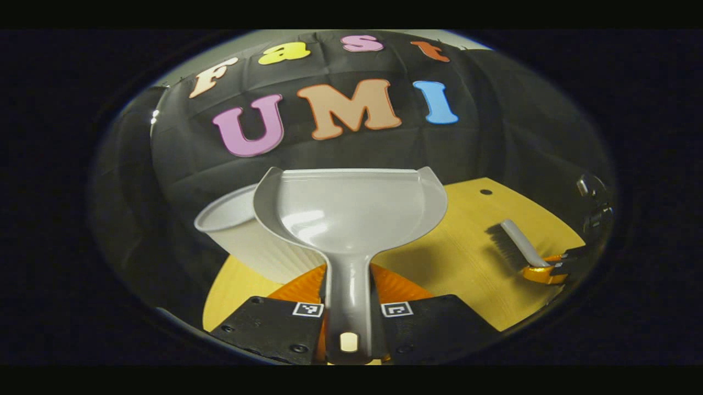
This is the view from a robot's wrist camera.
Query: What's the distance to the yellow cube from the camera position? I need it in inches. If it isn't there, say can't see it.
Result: can't see it
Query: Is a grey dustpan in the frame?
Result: Yes
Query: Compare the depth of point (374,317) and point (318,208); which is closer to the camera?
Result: Point (374,317)
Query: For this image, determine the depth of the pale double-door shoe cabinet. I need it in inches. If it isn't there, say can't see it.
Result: can't see it
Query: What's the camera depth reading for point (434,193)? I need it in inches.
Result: ~6.4 inches
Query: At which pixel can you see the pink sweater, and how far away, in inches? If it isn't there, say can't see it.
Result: can't see it
